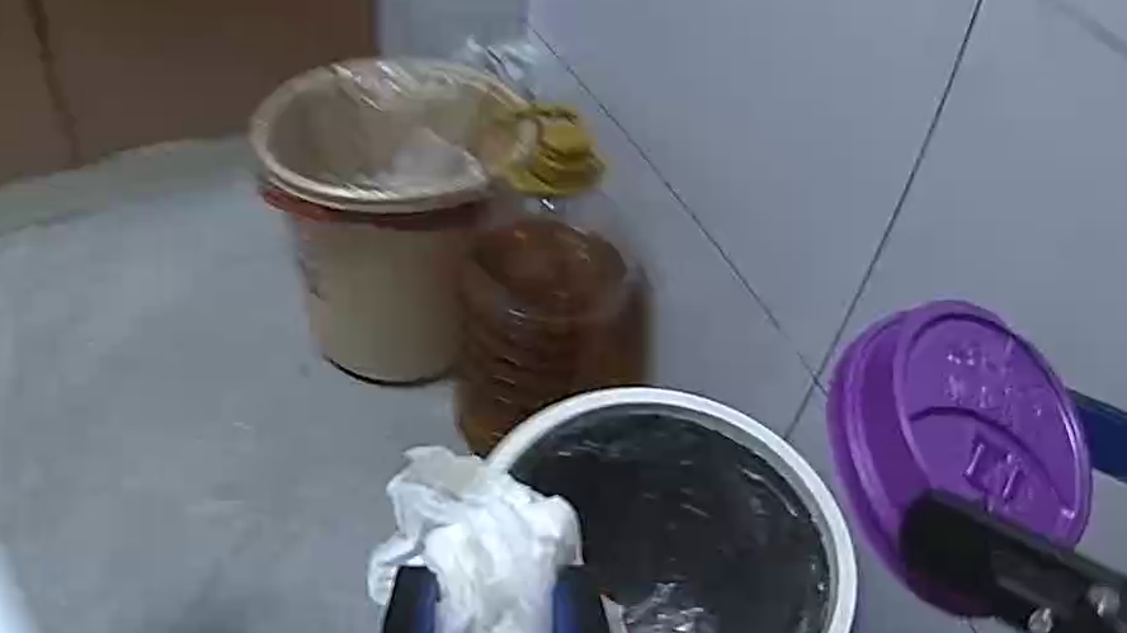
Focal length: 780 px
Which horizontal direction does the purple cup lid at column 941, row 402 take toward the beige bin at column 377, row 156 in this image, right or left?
left

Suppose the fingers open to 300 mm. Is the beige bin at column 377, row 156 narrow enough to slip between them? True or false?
true

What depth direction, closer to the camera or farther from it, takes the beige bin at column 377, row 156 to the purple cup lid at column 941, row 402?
closer

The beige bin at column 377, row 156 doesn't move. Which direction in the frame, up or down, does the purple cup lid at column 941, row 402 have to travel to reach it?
up

